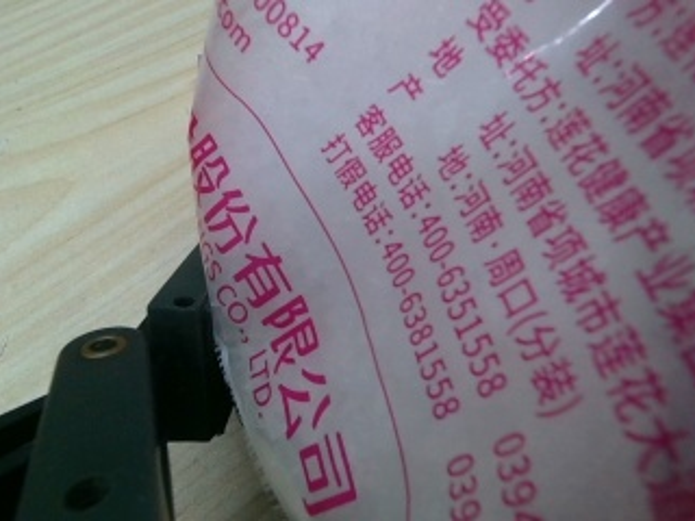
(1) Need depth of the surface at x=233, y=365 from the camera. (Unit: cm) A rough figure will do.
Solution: It's 7 cm away.
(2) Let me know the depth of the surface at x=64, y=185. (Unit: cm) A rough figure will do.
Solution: That's 12 cm.
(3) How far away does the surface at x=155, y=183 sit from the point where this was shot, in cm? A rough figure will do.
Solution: The camera is 12 cm from the surface at x=155, y=183.
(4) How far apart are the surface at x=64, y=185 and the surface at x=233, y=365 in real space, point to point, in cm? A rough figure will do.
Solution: That's roughly 9 cm.
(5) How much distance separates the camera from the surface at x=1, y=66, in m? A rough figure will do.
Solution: Maybe 0.15 m.
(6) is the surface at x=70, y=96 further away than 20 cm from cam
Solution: No
